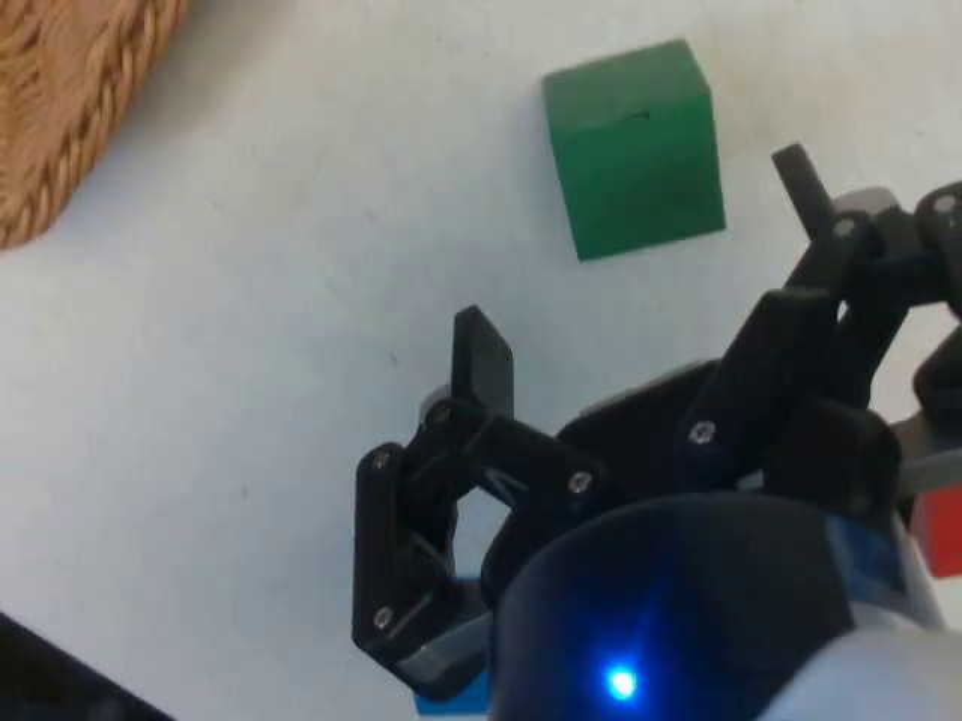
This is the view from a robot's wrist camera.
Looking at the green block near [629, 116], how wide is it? Something like 48mm.
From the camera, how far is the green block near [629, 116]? Roughly 280mm from the viewpoint.
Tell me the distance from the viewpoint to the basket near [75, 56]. 274mm.
